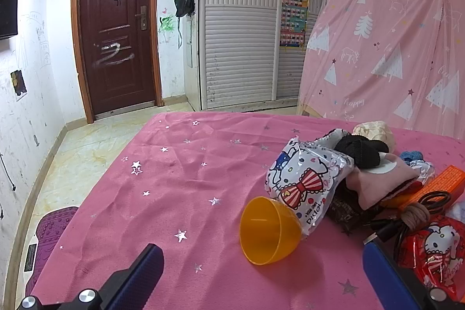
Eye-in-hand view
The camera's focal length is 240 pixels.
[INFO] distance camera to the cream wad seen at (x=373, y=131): 10 in.
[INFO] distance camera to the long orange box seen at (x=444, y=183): 7 in.
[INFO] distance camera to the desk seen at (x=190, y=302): 5 in.
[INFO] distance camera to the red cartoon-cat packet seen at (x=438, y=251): 5 in.
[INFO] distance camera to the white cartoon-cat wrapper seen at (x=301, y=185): 6 in.
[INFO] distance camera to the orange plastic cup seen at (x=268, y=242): 6 in.
